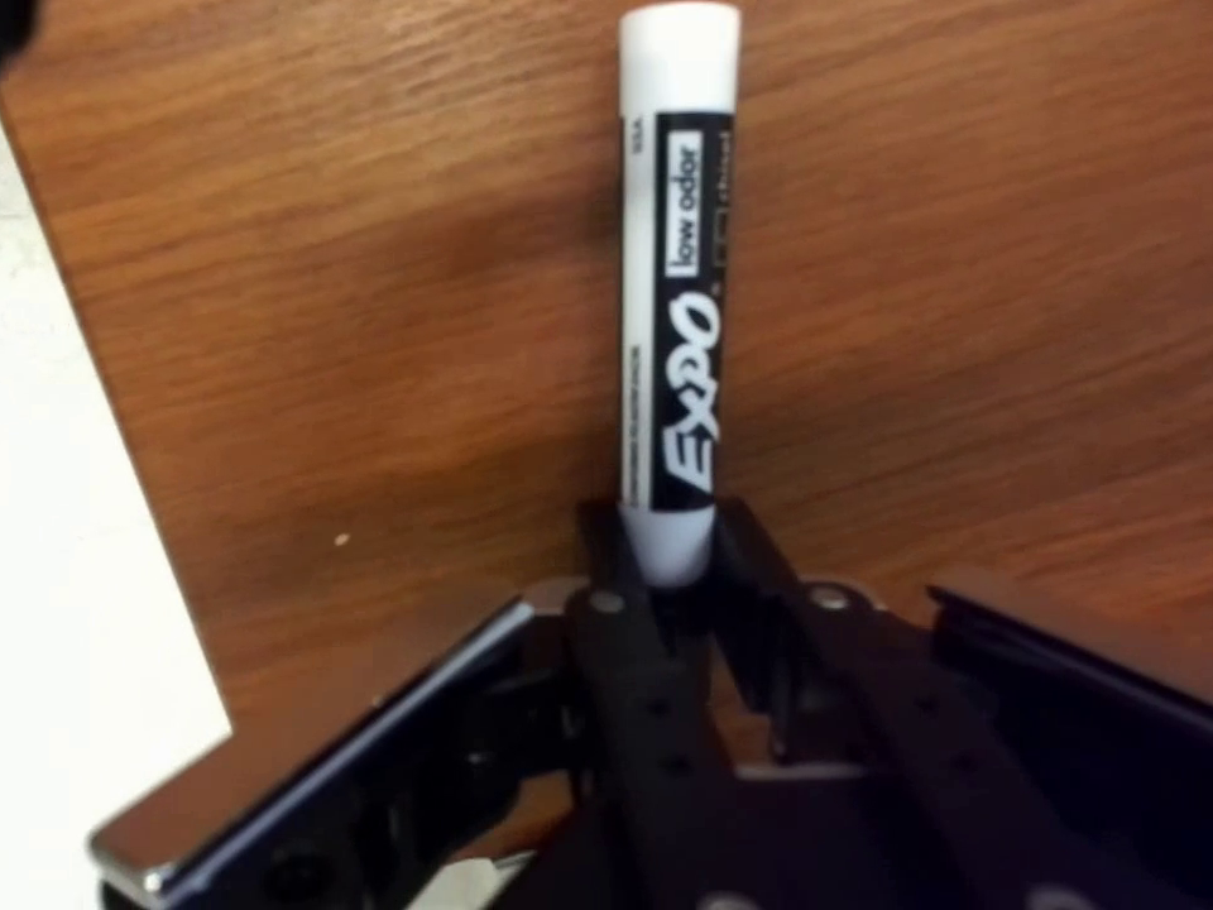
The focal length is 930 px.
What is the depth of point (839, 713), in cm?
11.4
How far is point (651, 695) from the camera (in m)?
0.099
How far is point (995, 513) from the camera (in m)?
0.173
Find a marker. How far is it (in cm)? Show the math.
Location: (674, 351)
Edge pixels: (622, 295), (725, 295)
Size in the image = 725 - 622 = 103 px
True size: about 1.6 cm
Distance from the camera = focal length * true size / size in the image = 930 * 1.6 / 103 = 14.4 cm
